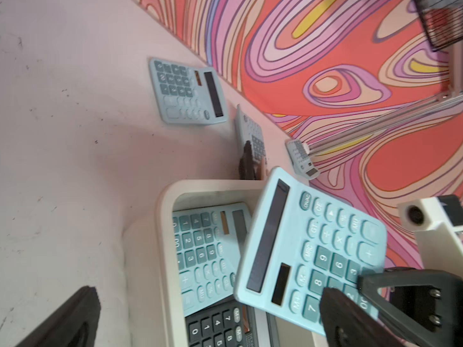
What direction, left or right, puts the gripper in line with the box at (167, 272)?
Left.
How far away along the pointing direction is the box at (167, 272) from the gripper fingertips? Round it.
About 0.05 meters.
